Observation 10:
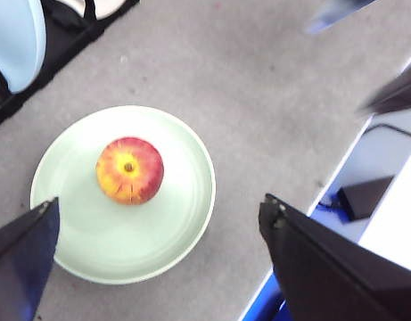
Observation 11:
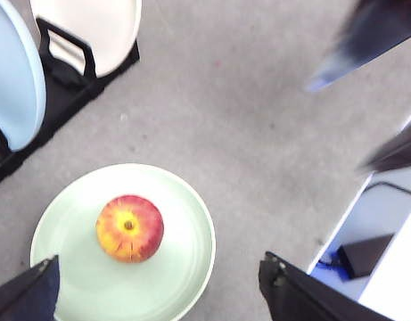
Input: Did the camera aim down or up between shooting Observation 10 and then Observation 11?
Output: up
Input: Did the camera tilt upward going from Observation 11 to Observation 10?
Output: no
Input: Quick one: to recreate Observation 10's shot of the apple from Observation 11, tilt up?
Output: no
